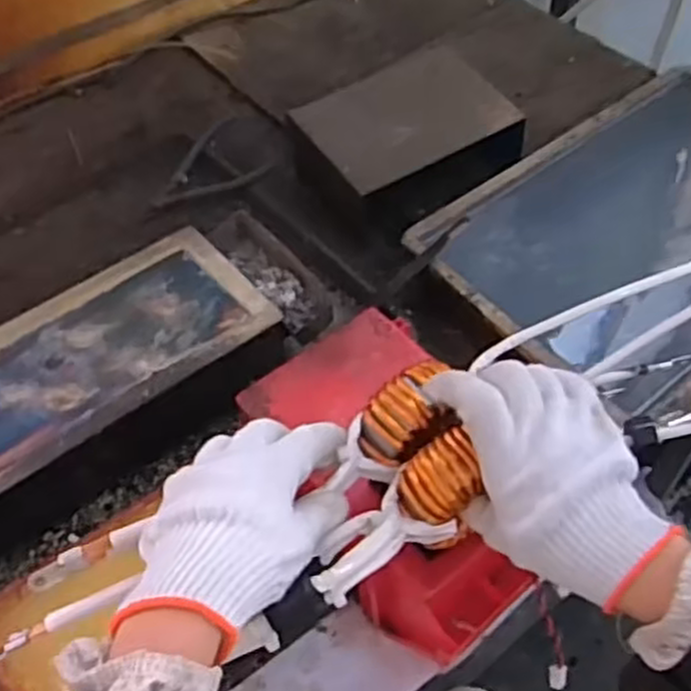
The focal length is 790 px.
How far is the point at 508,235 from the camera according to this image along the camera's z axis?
75.8 centimetres

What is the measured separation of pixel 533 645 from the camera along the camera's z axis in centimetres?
128.4

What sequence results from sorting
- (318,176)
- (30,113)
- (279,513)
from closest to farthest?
(279,513)
(318,176)
(30,113)

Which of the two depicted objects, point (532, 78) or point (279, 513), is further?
point (532, 78)

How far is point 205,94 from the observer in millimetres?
1020

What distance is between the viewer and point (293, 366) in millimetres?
596

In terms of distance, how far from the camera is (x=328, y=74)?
1.071 metres

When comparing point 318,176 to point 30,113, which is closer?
point 318,176

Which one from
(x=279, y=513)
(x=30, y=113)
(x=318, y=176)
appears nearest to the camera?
(x=279, y=513)

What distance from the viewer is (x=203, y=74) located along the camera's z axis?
1.048 meters

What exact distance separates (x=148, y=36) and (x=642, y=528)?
3.100 feet

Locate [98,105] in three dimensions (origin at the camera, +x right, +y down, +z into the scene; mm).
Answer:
(-285, -277, 998)

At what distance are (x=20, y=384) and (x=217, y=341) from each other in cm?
15.3

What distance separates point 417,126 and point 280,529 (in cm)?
57.8

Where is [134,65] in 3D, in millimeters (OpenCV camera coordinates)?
(-260, -348, 1069)

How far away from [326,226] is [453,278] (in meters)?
0.210

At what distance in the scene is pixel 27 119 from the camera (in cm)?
99.7

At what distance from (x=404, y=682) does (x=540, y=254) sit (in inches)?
16.05

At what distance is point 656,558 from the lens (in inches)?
15.03

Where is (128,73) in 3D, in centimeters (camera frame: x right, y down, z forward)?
(-26.5, -33.4, 105.8)

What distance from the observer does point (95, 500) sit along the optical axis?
2.162ft

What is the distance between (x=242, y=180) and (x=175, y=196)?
0.075 metres
